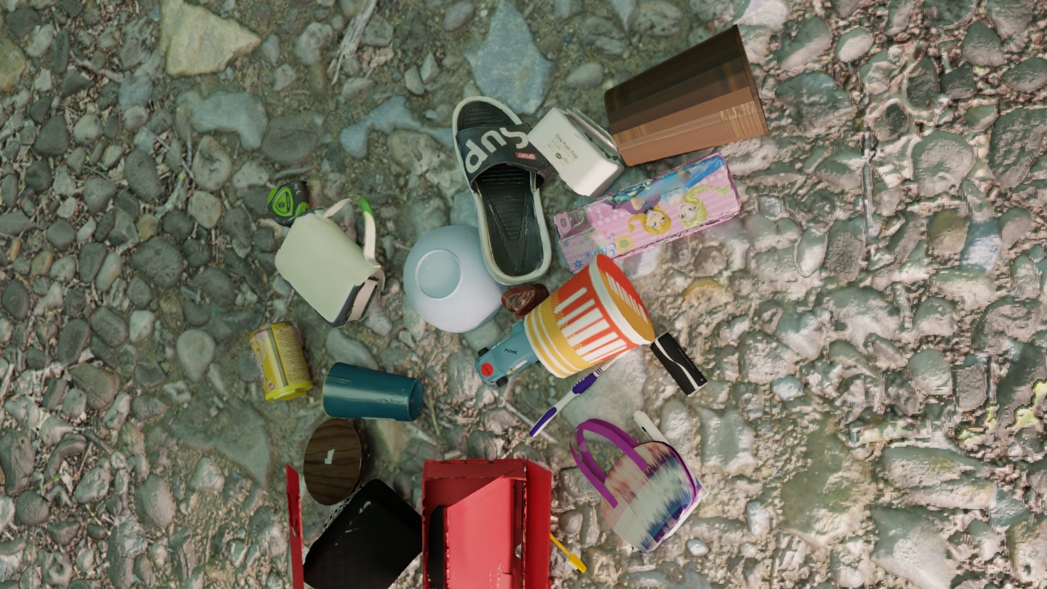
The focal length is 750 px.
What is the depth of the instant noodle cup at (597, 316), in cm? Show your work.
Edge pixels: (535, 355), (636, 291)
True size: about 14.8 cm
Size in the image = sqrt((636 - 535)^2 + (355 - 291)^2) = 120 px
Depth = focal length * true size / size in the image = 750 * 14.8 / 120 = 92.5 cm
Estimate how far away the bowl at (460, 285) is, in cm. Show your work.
Edge pixels: (454, 224), (454, 333)
True size: about 14.6 cm
Size in the image = 333 - 224 = 109 px
Depth = focal length * true size / size in the image = 750 * 14.6 / 109 = 100.5 cm
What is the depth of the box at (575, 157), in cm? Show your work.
Edge pixels: (544, 115), (612, 183)
True size: about 12.1 cm
Size in the image = sqrt((612 - 544)^2 + (183 - 115)^2) = 96 px
Depth = focal length * true size / size in the image = 750 * 12.1 / 96 = 94.5 cm
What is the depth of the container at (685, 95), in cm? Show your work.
Edge pixels: (608, 124), (754, 80)
True size: about 18.5 cm
Size in the image = sqrt((754 - 608)^2 + (124 - 80)^2) = 152 px
Depth = focal length * true size / size in the image = 750 * 18.5 / 152 = 91.3 cm
